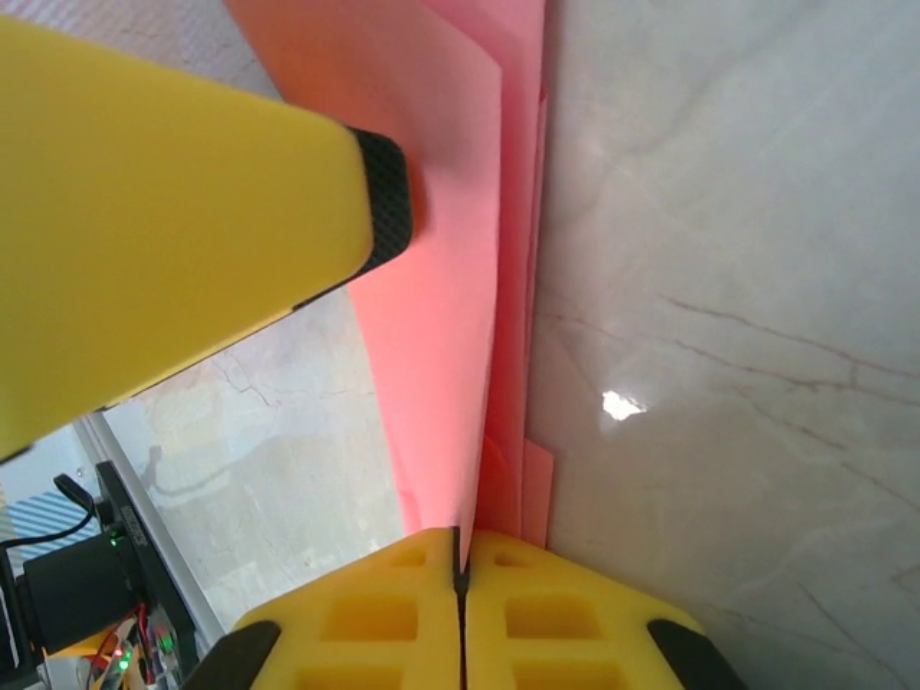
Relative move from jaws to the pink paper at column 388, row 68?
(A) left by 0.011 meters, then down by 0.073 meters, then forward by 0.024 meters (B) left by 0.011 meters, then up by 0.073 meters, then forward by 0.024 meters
(B) left by 0.011 meters, then up by 0.073 meters, then forward by 0.024 meters
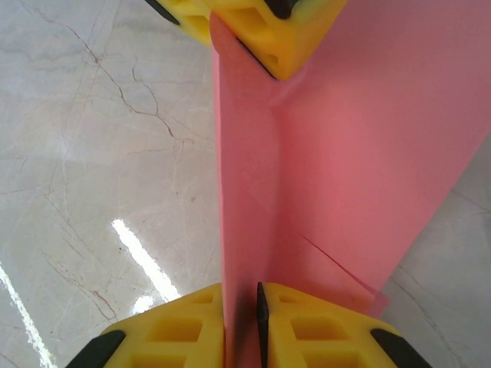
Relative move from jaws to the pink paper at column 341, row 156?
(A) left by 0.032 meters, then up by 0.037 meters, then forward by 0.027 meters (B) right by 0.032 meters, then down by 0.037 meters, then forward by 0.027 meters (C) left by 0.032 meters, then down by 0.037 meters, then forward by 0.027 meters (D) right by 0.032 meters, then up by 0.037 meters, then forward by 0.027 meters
(D) right by 0.032 meters, then up by 0.037 meters, then forward by 0.027 meters
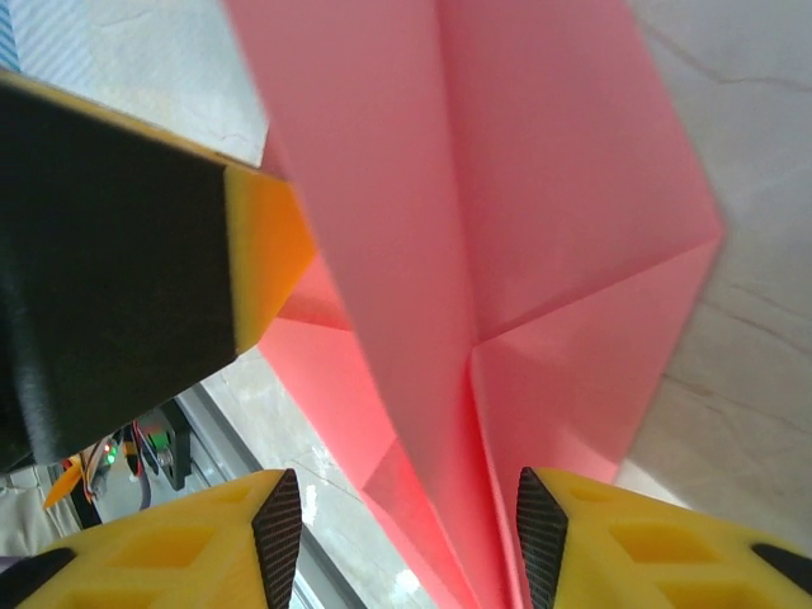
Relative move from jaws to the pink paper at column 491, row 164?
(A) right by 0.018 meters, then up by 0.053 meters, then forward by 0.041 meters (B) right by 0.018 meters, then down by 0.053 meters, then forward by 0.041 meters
(A) right by 0.018 meters, then up by 0.053 meters, then forward by 0.041 meters
